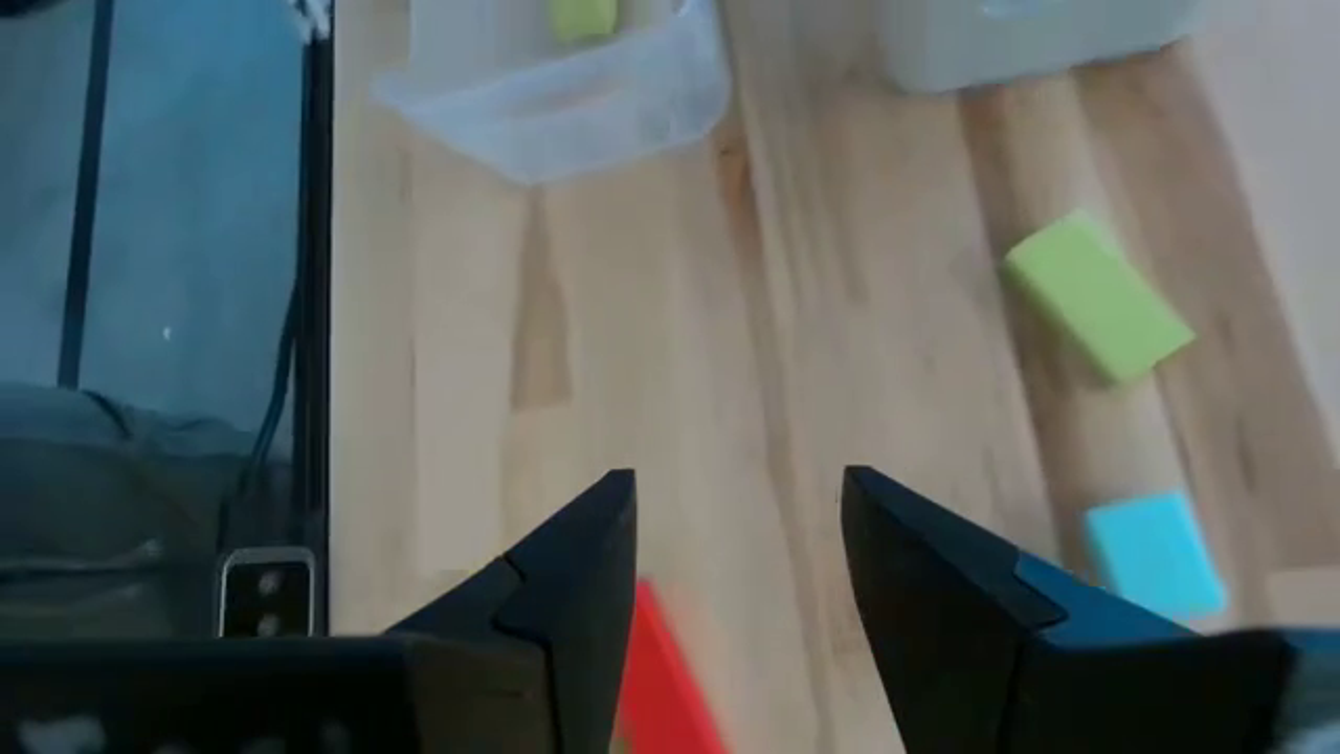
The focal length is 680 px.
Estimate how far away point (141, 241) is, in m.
1.506
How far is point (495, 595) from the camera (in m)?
0.066
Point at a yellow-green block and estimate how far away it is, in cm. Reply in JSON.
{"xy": [1073, 271], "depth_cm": 24.7}
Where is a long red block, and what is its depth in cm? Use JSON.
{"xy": [666, 725], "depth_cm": 26.5}
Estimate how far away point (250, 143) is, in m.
1.461
